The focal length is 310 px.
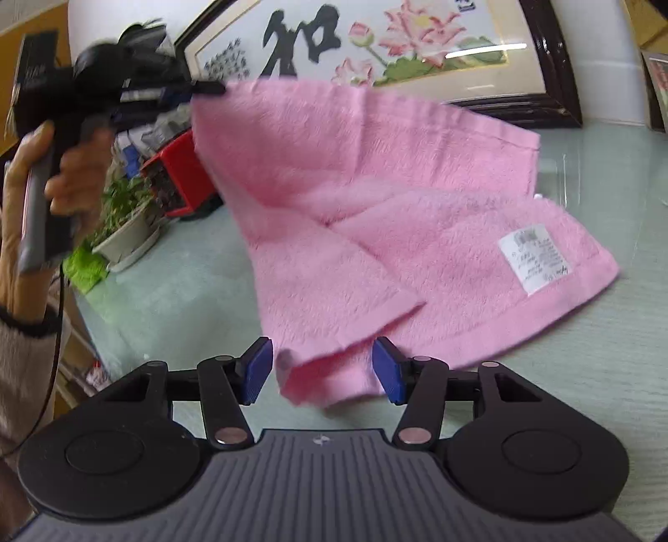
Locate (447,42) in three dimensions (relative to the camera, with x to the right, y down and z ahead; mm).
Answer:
(178, -335, 334)

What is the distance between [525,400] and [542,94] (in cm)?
42.9

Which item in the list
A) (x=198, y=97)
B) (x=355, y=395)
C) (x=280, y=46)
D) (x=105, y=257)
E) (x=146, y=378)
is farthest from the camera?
(x=105, y=257)

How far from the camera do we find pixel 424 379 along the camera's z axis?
3.22 inches

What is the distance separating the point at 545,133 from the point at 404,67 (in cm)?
23.4

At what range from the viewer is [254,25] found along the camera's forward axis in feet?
1.60

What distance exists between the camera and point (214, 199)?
58.7cm

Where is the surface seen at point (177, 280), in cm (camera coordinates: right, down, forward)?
(-20.2, 1.1, 39.5)

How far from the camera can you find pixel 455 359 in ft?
0.49

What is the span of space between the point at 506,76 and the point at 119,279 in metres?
0.76

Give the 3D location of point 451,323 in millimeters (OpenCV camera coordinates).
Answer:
(73, 29, 168)

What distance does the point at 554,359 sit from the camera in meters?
0.13

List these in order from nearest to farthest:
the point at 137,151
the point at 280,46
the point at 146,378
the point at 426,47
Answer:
1. the point at 146,378
2. the point at 426,47
3. the point at 280,46
4. the point at 137,151

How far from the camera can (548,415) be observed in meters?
0.05

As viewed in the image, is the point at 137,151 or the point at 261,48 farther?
the point at 137,151

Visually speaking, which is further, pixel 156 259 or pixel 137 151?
pixel 137 151

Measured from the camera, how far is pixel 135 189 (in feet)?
2.14

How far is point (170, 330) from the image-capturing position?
0.983ft

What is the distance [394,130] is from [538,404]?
229 millimetres

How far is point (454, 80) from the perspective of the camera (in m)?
0.36

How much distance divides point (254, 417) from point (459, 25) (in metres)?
0.52

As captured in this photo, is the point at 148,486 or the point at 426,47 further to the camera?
the point at 426,47

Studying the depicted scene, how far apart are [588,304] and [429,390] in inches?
5.78
